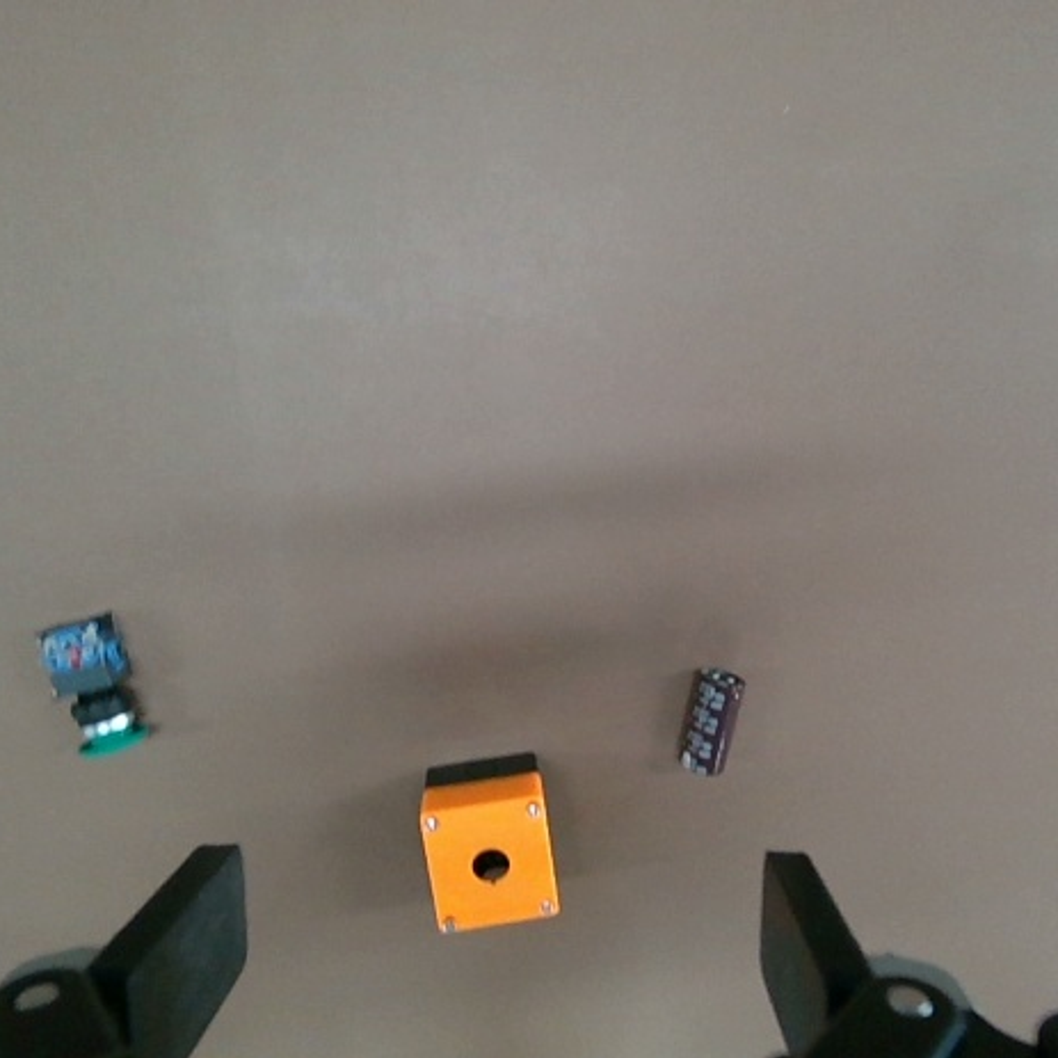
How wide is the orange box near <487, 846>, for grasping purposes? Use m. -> 0.075 m.
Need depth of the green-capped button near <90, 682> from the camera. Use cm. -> 50.0 cm.
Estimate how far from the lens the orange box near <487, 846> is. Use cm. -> 51.3 cm.
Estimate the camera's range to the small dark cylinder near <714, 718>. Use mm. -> 550 mm.
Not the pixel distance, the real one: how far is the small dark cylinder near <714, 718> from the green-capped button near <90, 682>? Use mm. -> 367 mm.
